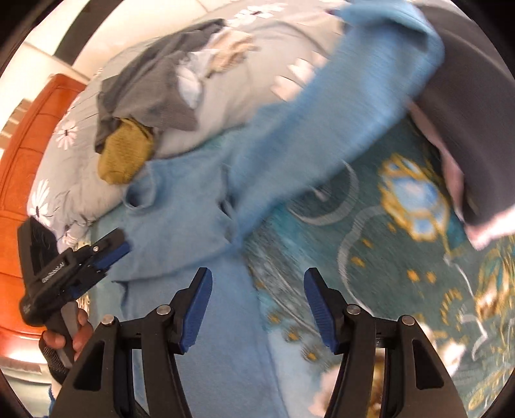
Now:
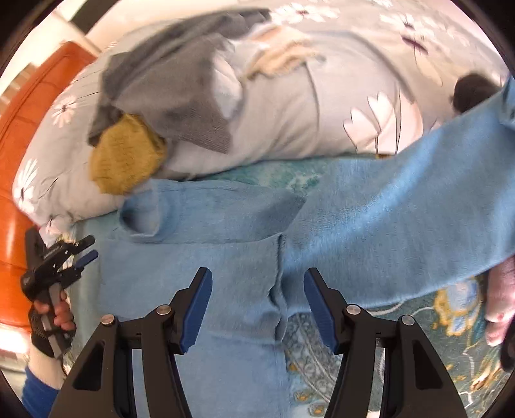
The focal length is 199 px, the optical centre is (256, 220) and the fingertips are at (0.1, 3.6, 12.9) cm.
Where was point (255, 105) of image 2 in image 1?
[211, 94]
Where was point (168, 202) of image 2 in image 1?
[160, 175]
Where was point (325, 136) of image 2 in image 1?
[261, 101]
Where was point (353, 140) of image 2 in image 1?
[281, 97]
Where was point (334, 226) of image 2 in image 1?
[264, 152]
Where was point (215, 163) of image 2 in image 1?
[190, 141]
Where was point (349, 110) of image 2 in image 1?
[273, 78]
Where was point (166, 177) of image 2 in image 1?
[157, 158]
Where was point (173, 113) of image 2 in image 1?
[154, 110]
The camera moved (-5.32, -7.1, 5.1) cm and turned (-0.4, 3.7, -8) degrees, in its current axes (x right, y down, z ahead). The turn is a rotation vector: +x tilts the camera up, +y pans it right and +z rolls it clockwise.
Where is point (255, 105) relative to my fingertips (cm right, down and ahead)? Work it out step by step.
In image 1: (211, 94)
Lens distortion: too large to triangulate
Depth by eye: about 18.5 cm
Right of the camera: about -0.2 cm
Down from the camera: about -12.1 cm
Offset = (right, down, depth) - fingertips = (-0.2, -12.1, 18.5) - (0.1, 3.6, 12.9) = (-0.3, -15.7, 5.6) cm
Would the fingertips close on that exact spot? no
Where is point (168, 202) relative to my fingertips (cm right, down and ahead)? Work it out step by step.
In image 1: (160, 175)
Lens distortion: too large to triangulate
Depth by eye: about 22.2 cm
Right of the camera: about -10.5 cm
Down from the camera: about -2.2 cm
Offset = (right, down, depth) - fingertips = (-10.5, -2.2, 22.2) - (0.1, 3.6, 12.9) = (-10.6, -5.8, 9.3) cm
Would the fingertips close on that exact spot? no
